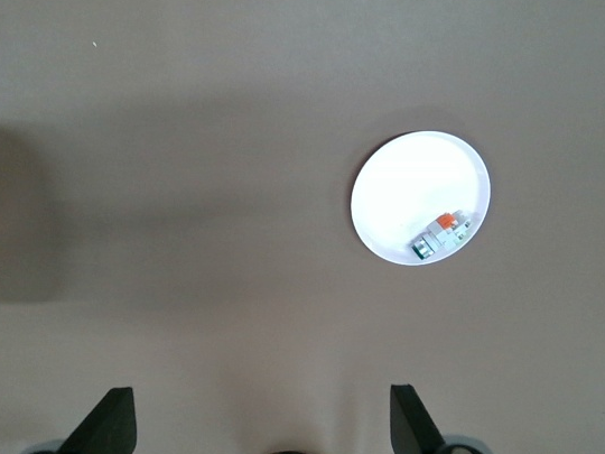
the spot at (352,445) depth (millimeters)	751
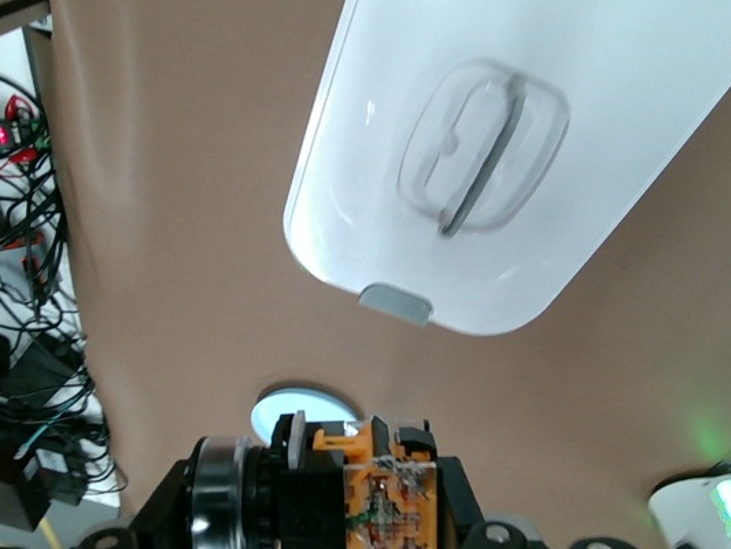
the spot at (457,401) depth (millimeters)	779
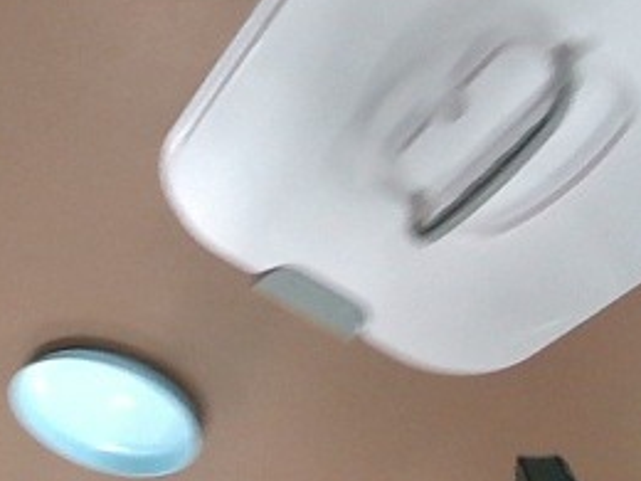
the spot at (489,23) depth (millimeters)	401
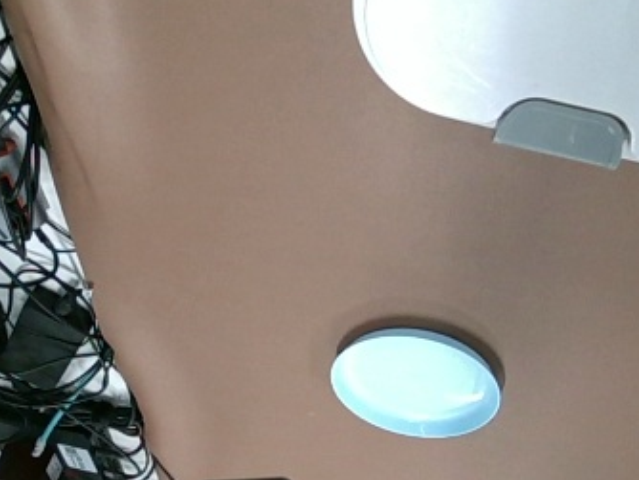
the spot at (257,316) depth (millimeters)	797
